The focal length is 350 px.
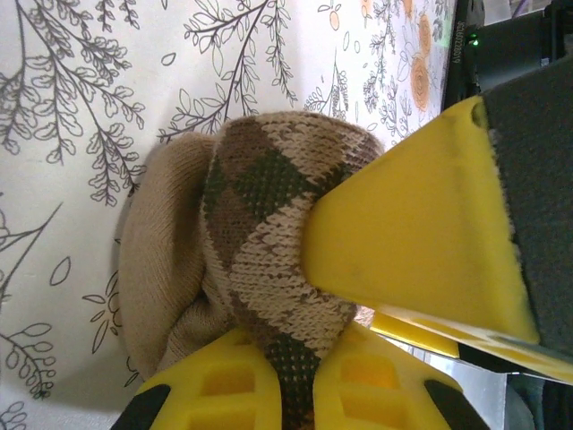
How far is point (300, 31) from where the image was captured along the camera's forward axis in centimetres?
14.2

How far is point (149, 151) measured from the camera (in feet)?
0.301

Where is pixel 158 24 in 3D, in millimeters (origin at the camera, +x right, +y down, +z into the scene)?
(-35, -51, 93)

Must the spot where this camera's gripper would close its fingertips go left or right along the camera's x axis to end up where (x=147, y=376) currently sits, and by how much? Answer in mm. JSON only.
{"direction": "left", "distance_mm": 39}

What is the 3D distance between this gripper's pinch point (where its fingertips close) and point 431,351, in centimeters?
5.9

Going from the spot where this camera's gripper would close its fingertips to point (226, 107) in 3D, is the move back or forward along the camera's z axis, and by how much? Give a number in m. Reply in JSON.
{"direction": "forward", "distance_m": 0.018}

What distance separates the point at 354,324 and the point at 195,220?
0.049m

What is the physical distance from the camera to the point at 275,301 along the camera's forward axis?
0.071 metres

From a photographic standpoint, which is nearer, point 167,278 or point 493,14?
point 167,278

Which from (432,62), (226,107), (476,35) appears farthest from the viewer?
(476,35)

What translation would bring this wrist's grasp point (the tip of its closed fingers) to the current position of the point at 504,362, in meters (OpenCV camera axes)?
(0.072, 0.016, 0.024)

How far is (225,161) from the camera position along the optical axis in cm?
8.1

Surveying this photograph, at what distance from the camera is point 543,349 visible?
4.1 cm

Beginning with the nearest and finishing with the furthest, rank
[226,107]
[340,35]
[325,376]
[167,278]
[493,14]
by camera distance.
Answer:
[325,376], [167,278], [226,107], [340,35], [493,14]

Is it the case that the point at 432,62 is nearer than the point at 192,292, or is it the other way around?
the point at 192,292

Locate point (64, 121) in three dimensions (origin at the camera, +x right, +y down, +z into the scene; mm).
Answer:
(-50, -21, 76)

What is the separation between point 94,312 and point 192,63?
7.2 centimetres

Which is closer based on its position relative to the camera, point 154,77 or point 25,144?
point 25,144

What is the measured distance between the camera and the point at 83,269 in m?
0.080

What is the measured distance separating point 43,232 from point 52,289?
0.041 ft

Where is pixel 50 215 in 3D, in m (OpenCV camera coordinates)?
(-0.051, 0.000, 0.074)

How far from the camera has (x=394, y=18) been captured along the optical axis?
0.216 metres

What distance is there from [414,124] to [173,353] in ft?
0.723

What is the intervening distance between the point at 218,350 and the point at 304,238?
32mm

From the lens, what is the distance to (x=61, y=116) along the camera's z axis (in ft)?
0.248

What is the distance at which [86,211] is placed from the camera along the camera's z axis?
3.14 inches

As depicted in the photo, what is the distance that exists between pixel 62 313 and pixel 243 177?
50mm
